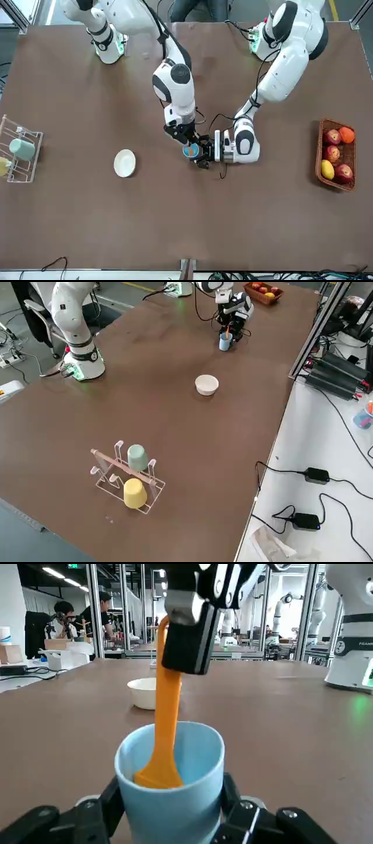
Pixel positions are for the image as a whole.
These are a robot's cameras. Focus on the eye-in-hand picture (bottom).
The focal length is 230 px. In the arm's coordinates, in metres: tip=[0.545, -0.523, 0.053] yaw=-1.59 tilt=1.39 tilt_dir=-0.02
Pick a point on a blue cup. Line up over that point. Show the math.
Blue cup: at (172, 797)
Where the gripper would land: (177, 843)
Offset right in the image ~ 0.002 m
Offset up in the image ~ -0.047 m (measured parallel to the ground, though from here the point appears above the landing spot)
Image right, in the arm's axes = (cos(yaw), sin(yaw)) = (cos(-1.59), sin(-1.59)) = (-0.019, -1.000)
Image up, in the arm's axes = (-sin(yaw), cos(yaw)) = (1.000, -0.019)
Move = offset right * image right + offset up * image up = 0.002 * (-0.019, -1.000) + (-0.047) * (1.000, -0.019) = (-0.047, -0.001) m
Goal = tip + move = (0.545, -0.523) + (-0.047, -0.001) = (0.498, -0.524) m
Length of the move = sqrt((-0.047)**2 + (-0.001)**2) = 0.047 m
Lined up before moving (within 0.02 m)? 0.047 >= 0.02, so no
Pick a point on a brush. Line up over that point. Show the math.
Brush: at (162, 733)
Where the gripper would land: (177, 843)
Offset right in the image ~ -0.006 m
Offset up in the image ~ -0.015 m (measured parallel to the ground, though from here the point appears above the landing spot)
Image right, in the arm's axes = (cos(yaw), sin(yaw)) = (cos(-1.59), sin(-1.59)) = (-0.019, -1.000)
Image up, in the arm's axes = (-sin(yaw), cos(yaw)) = (1.000, -0.019)
Move = offset right * image right + offset up * image up = -0.006 * (-0.019, -1.000) + (-0.015) * (1.000, -0.019) = (-0.015, 0.006) m
Goal = tip + move = (0.545, -0.523) + (-0.015, 0.006) = (0.530, -0.517) m
Length of the move = sqrt((-0.015)**2 + 0.006**2) = 0.016 m
Lined up before moving (within 0.02 m)? 0.016 < 0.02, so yes
